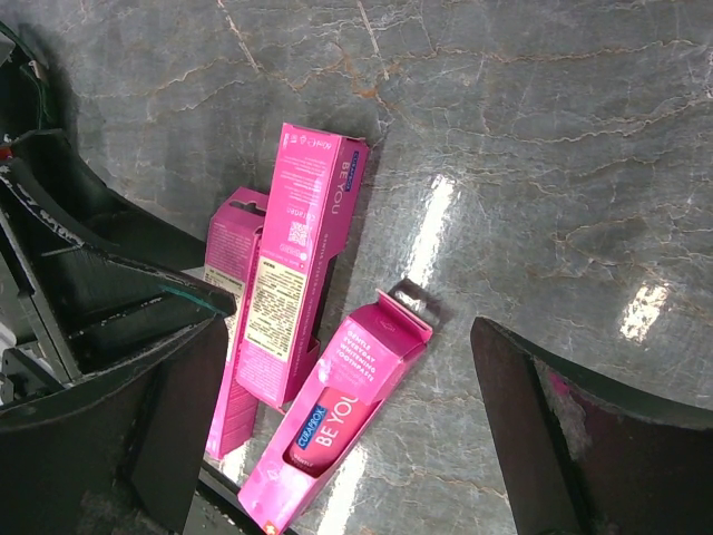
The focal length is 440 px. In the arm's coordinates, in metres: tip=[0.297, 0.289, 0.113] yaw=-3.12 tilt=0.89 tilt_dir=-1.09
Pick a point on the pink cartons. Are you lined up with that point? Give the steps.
Pink cartons: at (345, 412)
Where the gripper would land if lowered straight down: (438, 291)
Offset right in the picture ~ -0.047 m
Offset up in the picture ~ -0.070 m
Picture right, in the arm's axes = (cos(yaw), sin(yaw)) = (cos(-3.12), sin(-3.12)) = (-1.000, -0.022)
Picture up, in the arm's axes = (-sin(yaw), cos(yaw)) = (0.022, -1.000)
Move = offset right * picture right + offset up * picture up = -0.047 * (-1.000, -0.022) + (-0.070) * (0.022, -1.000) = (0.045, 0.071) m
New position = tip + move = (0.297, 0.289) + (0.045, 0.071) = (0.342, 0.360) m
Length of the move = sqrt(0.045**2 + 0.071**2) = 0.084 m
Lined up (within 0.02 m)? 0.084 >= 0.02, so no
